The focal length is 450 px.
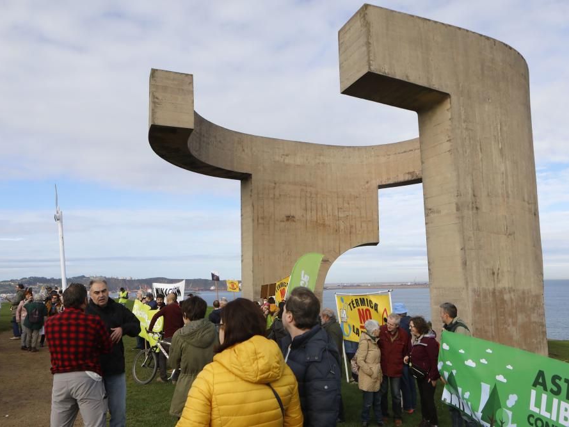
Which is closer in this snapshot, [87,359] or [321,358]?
[321,358]

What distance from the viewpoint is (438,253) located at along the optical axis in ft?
30.7

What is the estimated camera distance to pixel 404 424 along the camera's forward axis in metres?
6.28

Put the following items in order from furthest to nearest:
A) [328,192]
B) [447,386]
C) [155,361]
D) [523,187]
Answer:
1. [328,192]
2. [523,187]
3. [155,361]
4. [447,386]

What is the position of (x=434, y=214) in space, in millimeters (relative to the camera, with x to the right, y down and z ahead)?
(3107, 27, 9482)

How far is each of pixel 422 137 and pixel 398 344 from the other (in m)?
5.23

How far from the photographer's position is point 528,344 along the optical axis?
377 inches

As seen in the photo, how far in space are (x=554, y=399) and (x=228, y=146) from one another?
13.6 meters

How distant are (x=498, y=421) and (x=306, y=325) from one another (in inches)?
84.0

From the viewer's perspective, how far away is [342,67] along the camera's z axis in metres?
9.04

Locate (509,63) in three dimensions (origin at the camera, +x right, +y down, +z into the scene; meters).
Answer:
(5.10, -3.40, 10.40)

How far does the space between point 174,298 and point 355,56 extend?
5714 millimetres

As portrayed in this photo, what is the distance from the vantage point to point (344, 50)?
29.6ft

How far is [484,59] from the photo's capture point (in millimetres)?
9987

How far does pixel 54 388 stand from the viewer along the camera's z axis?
12.3ft

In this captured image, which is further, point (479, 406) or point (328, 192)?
point (328, 192)

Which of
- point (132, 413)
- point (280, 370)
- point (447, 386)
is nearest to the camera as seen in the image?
point (280, 370)

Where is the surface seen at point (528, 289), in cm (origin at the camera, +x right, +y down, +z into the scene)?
(520, 161, 975)

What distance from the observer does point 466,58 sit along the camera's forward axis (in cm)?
968

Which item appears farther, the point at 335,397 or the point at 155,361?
the point at 155,361

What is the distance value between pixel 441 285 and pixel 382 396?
349 centimetres

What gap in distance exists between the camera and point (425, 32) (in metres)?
9.17

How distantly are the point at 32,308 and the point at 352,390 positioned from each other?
8210 mm
